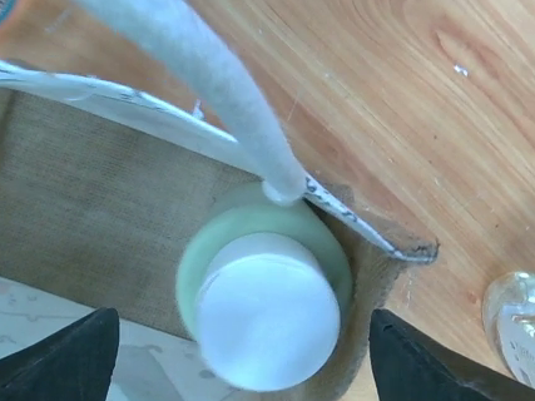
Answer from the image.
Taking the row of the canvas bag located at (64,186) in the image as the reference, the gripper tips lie below it.
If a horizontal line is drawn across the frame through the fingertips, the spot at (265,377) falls below it.
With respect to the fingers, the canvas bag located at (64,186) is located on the left.
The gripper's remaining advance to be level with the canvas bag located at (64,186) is 142 mm.
